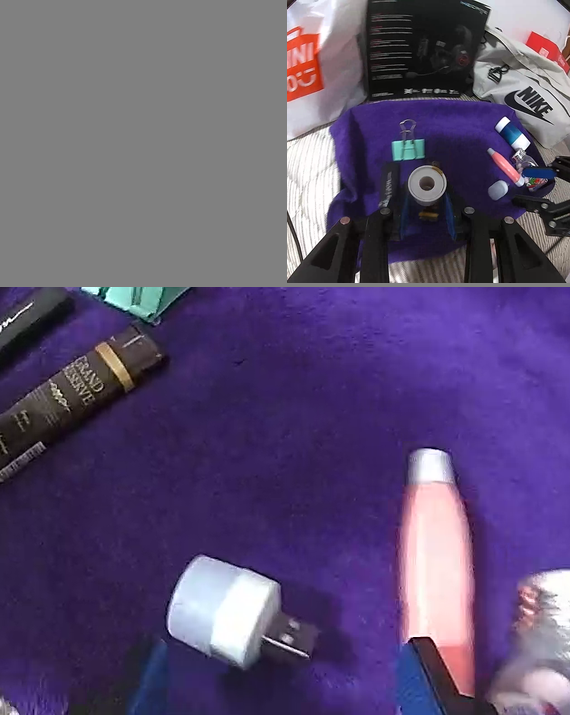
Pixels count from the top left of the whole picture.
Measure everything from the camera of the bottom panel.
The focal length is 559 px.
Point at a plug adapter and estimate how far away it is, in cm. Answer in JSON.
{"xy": [232, 612], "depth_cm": 12.6}
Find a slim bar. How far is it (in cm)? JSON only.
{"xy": [64, 410], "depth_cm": 17.0}
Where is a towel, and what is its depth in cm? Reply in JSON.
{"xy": [363, 326], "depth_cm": 18.7}
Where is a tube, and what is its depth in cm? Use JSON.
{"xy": [436, 553], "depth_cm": 13.7}
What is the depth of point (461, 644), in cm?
12.7
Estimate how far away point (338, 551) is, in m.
0.15
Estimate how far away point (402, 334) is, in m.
0.18
